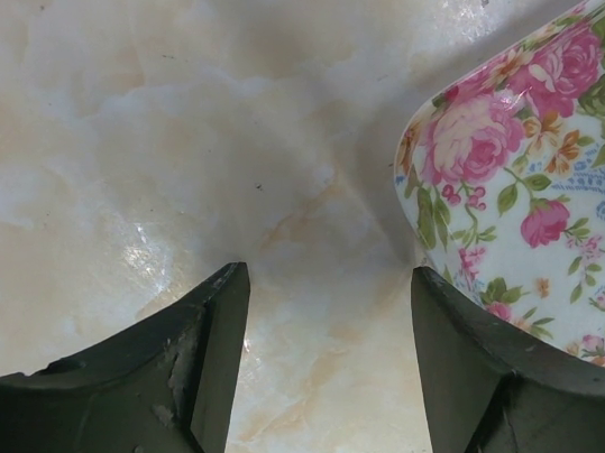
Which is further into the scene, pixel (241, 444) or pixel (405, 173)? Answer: Pixel (241, 444)
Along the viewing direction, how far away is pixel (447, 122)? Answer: Around 0.138 metres
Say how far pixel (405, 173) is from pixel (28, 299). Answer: Around 0.122 metres
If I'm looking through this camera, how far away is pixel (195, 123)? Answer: Around 0.137 metres
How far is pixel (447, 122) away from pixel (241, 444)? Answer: Around 0.131 metres
